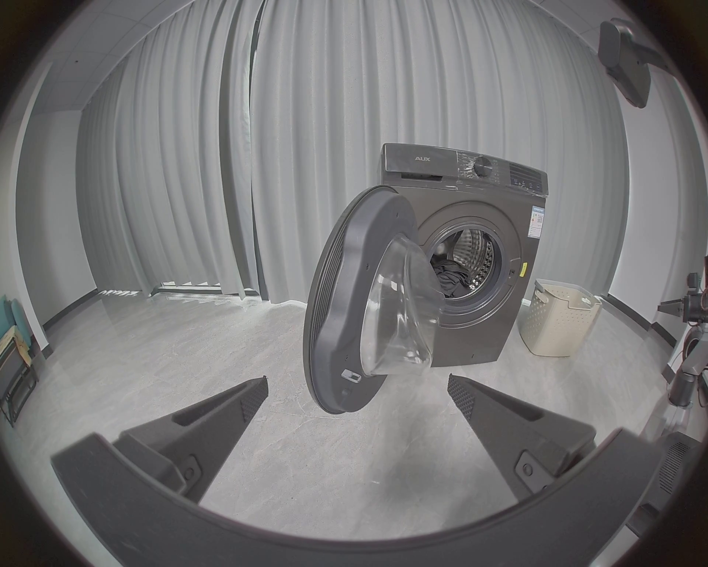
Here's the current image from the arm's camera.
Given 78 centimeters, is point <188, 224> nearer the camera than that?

No

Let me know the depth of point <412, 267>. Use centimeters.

Point <412, 267> sits about 29.9 centimeters away.

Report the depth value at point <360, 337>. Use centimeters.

Close to 25.8 centimeters.

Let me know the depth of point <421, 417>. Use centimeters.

Around 56.9 centimeters.

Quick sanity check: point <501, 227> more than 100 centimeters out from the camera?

No

